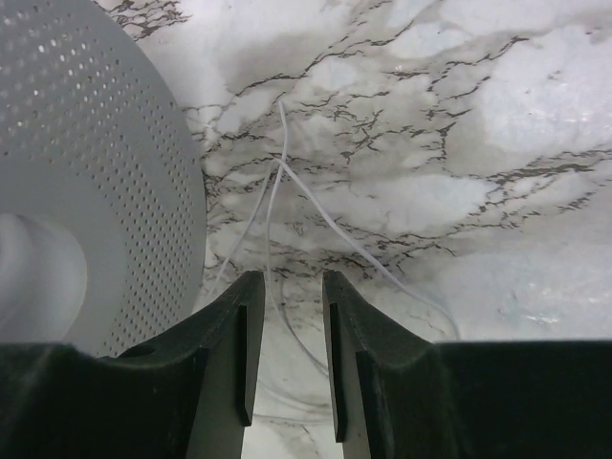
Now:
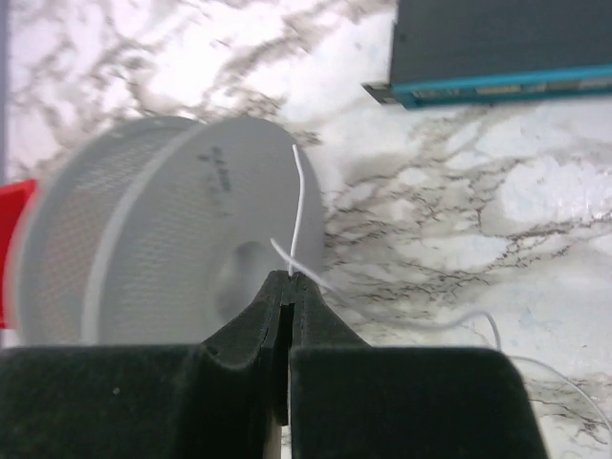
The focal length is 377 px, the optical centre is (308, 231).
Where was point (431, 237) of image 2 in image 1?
[366, 179]
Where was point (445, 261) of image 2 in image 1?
[387, 218]
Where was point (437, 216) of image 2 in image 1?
[375, 144]
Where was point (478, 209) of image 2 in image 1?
[443, 131]
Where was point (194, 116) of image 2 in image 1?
out of view
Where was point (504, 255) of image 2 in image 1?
[481, 209]
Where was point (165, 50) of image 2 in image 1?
out of view
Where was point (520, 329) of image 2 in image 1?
[499, 322]
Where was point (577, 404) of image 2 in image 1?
hidden
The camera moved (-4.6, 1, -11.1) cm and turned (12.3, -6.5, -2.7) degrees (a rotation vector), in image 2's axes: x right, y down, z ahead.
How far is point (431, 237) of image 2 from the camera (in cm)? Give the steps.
Same point in image 1: (366, 179)
Lens distortion: small
Without the rotation = (366, 179) rotated by (-12.3, 6.5, 2.7) degrees = (411, 264)
Shift in y = 264 - 237 = 27 px
Pixels from centre = 264 - 231 = 33 px
Depth = (focal length · move down - pixels from centre · move ahead) / shift = (377 · 1 - 33 · (-11.1)) / 27 = (377 - (-366.3)) / 27 = 743.3 / 27 = 27.5 cm
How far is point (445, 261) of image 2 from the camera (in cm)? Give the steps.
Same point in image 1: (387, 218)
Lens distortion: small
Without the rotation = (387, 218) rotated by (-12.3, 6.5, 2.7) degrees = (433, 306)
Shift in y = 306 - 261 = 45 px
Pixels from centre = 306 - 231 = 75 px
Depth = (focal length · move down - pixels from centre · move ahead) / shift = (377 · 1 - 75 · (-11.1)) / 45 = (377 - (-832.5)) / 45 = 1209.5 / 45 = 26.9 cm
